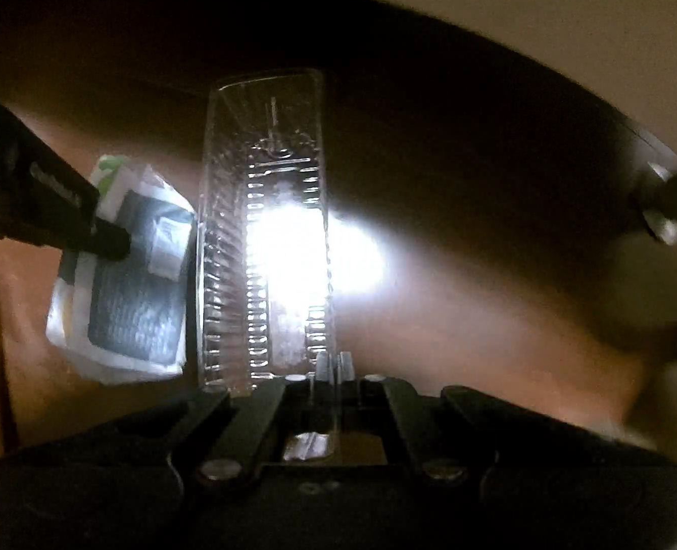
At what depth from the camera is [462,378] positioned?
0.268 m

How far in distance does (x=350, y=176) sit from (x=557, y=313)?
199 millimetres

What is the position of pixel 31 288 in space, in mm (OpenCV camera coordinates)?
(-306, 14, 284)

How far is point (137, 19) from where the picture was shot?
29.6cm

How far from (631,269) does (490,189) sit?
16.0 centimetres

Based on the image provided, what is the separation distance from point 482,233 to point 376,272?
8.8 centimetres

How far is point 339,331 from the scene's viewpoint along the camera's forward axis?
0.894 feet

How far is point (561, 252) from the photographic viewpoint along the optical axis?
269 mm

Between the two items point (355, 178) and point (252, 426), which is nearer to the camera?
point (252, 426)

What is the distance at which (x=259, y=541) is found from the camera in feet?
0.133

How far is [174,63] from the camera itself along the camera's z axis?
0.289 m

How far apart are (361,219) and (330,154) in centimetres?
5.6

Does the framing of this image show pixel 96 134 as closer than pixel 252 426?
No

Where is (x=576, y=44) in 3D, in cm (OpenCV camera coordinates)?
(8.2, -7.9, 9.2)

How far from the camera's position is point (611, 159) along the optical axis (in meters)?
0.271

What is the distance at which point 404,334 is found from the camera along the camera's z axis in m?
0.271

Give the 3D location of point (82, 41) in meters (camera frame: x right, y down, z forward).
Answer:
(-0.300, -0.274, 0.299)

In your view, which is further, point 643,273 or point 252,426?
point 643,273

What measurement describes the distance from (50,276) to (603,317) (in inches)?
19.93

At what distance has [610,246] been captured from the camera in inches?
10.54

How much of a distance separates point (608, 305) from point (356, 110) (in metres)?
0.271
